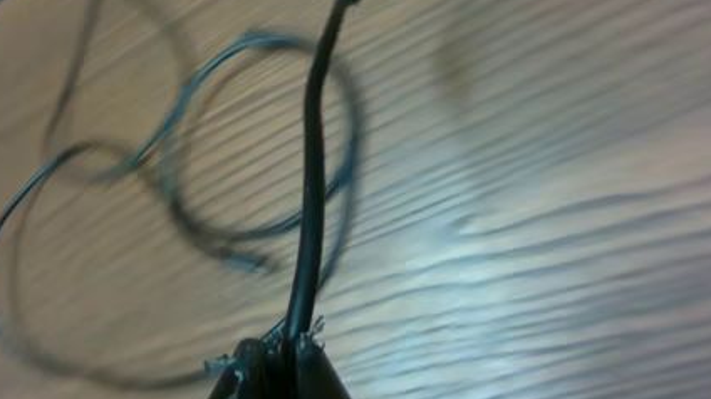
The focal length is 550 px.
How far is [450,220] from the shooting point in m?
0.272

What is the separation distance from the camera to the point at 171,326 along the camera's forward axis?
12.70 inches

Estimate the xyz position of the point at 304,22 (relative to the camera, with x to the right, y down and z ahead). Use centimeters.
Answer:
(-3.1, -10.7, 32.3)

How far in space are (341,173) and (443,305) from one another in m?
0.087

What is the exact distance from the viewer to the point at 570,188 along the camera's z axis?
254mm

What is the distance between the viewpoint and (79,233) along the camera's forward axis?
36.6 centimetres

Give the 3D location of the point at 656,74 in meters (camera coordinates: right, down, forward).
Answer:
(0.130, -0.055, 0.249)

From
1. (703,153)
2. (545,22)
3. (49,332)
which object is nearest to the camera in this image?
(703,153)

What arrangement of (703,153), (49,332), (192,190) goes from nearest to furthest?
(703,153)
(192,190)
(49,332)

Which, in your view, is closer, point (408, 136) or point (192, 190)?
point (408, 136)

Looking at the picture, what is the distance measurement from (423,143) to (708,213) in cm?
12.2

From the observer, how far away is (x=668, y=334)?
9.15 inches

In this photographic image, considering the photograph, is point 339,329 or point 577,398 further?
point 339,329

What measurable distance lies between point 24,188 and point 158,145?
137mm

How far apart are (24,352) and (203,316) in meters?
0.161

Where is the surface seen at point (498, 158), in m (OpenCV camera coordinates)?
(0.067, -0.020, 0.268)

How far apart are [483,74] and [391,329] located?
134 millimetres

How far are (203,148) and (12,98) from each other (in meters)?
0.219

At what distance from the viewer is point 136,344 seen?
330 mm

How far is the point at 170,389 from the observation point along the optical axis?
31.6 cm

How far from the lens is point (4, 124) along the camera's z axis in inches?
16.64

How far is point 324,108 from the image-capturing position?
308 millimetres
